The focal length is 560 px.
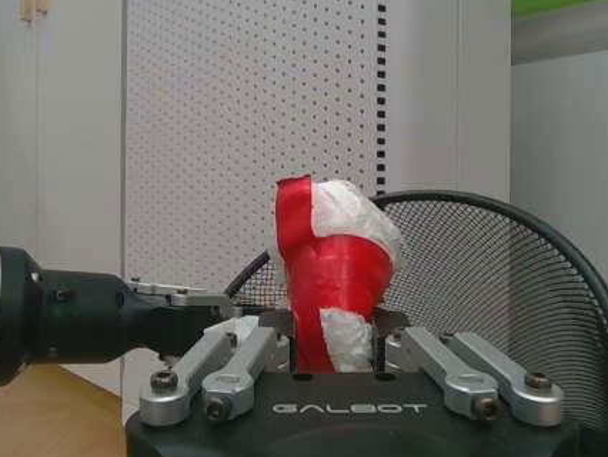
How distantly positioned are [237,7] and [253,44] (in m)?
0.06

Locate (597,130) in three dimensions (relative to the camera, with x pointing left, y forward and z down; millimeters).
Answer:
(-478, 900, -160)

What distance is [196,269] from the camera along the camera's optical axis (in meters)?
0.80

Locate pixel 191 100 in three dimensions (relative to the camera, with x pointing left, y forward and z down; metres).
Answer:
(0.159, 0.785, -0.183)

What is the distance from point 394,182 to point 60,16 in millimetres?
842

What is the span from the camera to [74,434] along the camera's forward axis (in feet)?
3.41

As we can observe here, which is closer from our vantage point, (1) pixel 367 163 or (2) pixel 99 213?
(1) pixel 367 163

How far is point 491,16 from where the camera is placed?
2.296ft

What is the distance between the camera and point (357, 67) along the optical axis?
0.59m

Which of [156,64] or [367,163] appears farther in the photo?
[156,64]

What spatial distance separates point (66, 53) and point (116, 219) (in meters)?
0.36

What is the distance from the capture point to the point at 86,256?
3.463ft

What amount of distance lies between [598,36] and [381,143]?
1.800ft

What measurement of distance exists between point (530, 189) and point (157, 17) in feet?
2.27

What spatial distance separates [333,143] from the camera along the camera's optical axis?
61.4 cm

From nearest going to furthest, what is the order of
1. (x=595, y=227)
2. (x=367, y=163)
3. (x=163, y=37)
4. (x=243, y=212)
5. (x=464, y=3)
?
(x=367, y=163), (x=464, y=3), (x=243, y=212), (x=163, y=37), (x=595, y=227)

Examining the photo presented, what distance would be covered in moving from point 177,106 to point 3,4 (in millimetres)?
751

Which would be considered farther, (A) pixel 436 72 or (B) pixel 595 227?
(B) pixel 595 227

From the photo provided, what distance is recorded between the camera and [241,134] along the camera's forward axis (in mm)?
715

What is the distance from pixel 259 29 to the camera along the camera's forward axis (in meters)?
0.68

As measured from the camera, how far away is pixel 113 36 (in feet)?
3.10

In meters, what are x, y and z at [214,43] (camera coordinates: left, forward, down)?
(0.121, 0.745, -0.252)

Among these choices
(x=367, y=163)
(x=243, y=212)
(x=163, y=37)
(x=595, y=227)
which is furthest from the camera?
(x=595, y=227)
